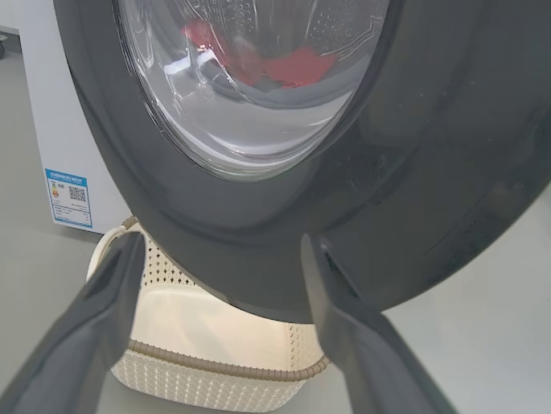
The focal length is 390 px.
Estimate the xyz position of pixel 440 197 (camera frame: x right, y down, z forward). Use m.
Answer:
(0.050, -0.003, 0.127)

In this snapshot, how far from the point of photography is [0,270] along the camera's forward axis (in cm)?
46.1

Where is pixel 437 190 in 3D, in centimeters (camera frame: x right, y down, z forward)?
(4.9, -0.5, 12.5)

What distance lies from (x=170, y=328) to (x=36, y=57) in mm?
331

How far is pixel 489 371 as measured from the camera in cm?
58.6

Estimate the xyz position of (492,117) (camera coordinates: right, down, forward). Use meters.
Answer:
(0.060, -0.025, 0.114)

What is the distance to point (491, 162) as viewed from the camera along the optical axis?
11.8cm

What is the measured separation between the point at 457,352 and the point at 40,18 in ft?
2.180

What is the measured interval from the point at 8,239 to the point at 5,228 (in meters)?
0.022

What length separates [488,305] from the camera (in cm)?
68.7

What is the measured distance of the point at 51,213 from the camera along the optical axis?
0.509 metres

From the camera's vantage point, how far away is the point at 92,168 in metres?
0.462

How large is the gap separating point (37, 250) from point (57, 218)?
1.95 inches

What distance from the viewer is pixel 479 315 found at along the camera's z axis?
2.175ft

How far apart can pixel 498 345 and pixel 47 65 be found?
0.714 meters

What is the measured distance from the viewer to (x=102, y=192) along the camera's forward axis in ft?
1.609

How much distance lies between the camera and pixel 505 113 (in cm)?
11.3

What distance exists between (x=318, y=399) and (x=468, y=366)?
0.781ft
